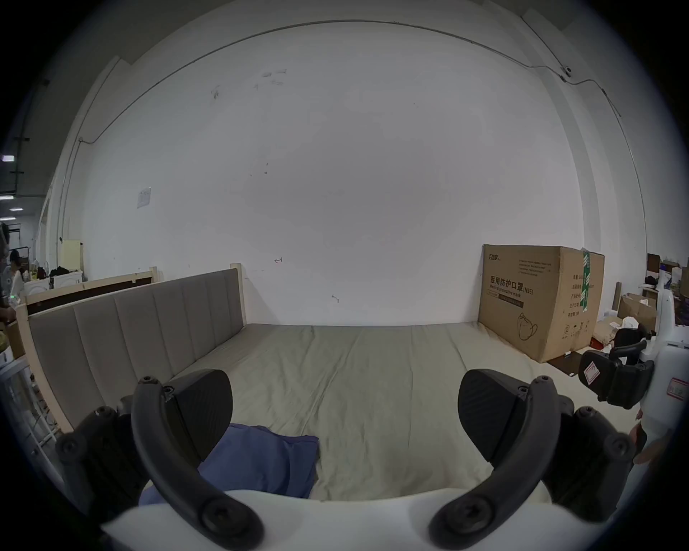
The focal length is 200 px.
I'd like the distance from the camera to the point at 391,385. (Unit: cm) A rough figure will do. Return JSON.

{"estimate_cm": 60}

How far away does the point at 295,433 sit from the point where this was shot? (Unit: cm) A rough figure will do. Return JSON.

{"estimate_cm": 40}

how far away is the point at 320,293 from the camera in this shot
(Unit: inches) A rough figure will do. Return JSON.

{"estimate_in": 46}

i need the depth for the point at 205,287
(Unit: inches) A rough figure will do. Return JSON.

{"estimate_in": 32}

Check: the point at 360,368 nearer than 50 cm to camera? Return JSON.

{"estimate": false}

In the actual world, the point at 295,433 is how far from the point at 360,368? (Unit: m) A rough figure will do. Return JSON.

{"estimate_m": 0.37}

